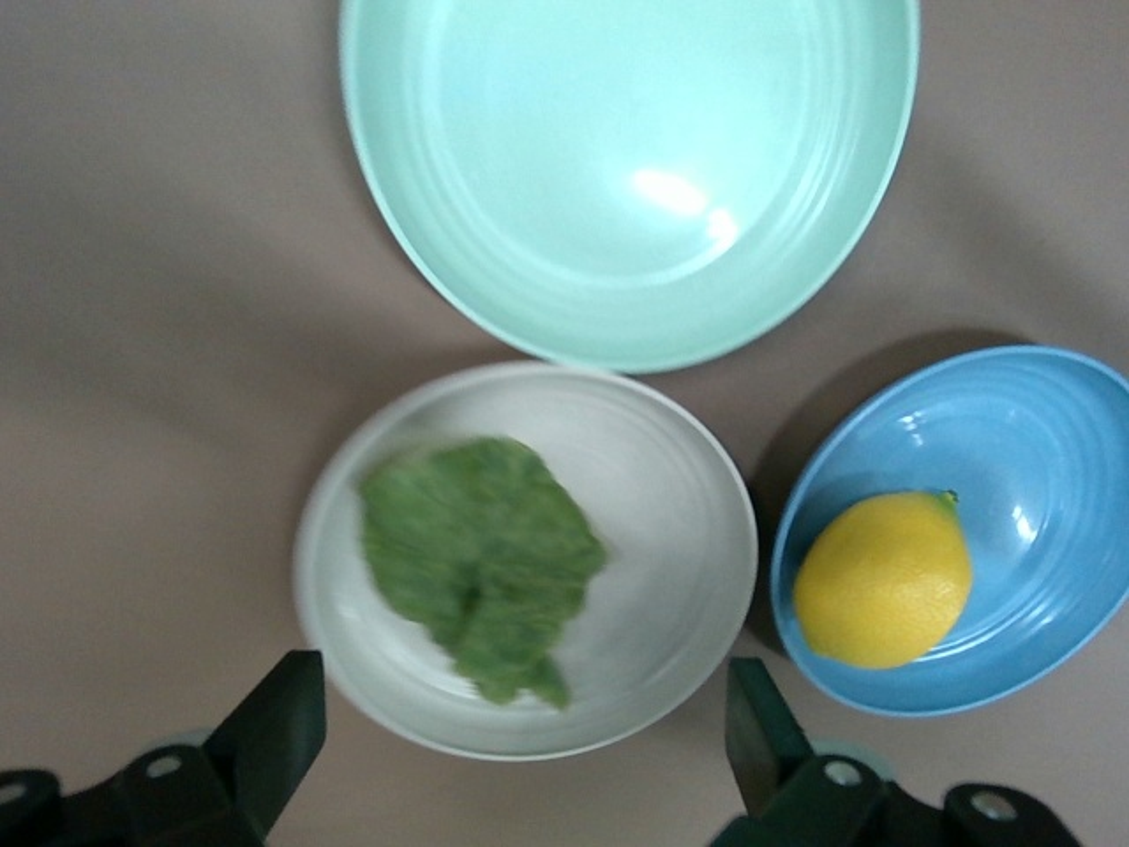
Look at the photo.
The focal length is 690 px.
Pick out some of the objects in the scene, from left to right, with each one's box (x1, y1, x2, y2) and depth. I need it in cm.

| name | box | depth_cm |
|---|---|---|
| white plate | [295, 364, 757, 761] | 32.0 |
| mint green plate | [340, 0, 919, 372] | 26.5 |
| green lettuce leaf | [360, 438, 607, 709] | 30.0 |
| blue bowl | [771, 346, 1129, 716] | 32.9 |
| yellow lemon | [794, 491, 972, 669] | 29.1 |

